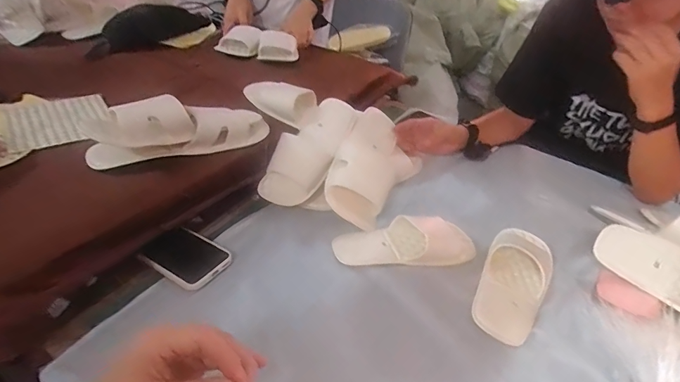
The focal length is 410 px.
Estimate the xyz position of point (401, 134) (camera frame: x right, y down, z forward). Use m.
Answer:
(0.122, -0.114, 0.812)

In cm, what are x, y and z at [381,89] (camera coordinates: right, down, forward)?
(10.0, -24.5, 98.6)

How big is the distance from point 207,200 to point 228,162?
0.241 feet

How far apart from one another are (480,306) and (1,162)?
2.428 ft

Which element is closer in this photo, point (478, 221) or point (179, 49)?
point (478, 221)

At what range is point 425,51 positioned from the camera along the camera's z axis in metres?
1.811

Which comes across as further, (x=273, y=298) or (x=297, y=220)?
(x=297, y=220)

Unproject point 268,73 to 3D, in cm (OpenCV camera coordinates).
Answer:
(-18.5, -30.5, 105.8)

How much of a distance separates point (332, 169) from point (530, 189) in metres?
0.439

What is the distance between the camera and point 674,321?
57.6cm

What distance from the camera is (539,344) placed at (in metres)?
0.545

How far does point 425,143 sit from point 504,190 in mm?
194

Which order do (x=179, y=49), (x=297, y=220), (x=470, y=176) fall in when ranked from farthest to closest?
(x=179, y=49), (x=470, y=176), (x=297, y=220)

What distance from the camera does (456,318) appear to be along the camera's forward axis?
0.544 meters

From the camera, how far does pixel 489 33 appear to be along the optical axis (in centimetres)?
257.4

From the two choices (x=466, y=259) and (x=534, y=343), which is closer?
(x=534, y=343)

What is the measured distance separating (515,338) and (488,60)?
2.372 metres

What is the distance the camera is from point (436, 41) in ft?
6.319

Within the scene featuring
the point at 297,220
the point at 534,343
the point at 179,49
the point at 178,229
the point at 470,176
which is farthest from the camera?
the point at 179,49

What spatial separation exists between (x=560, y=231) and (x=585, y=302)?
17.4 centimetres

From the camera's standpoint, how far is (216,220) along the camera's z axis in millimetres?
693

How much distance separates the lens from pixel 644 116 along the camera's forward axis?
713 millimetres

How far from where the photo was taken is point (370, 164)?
2.481 feet
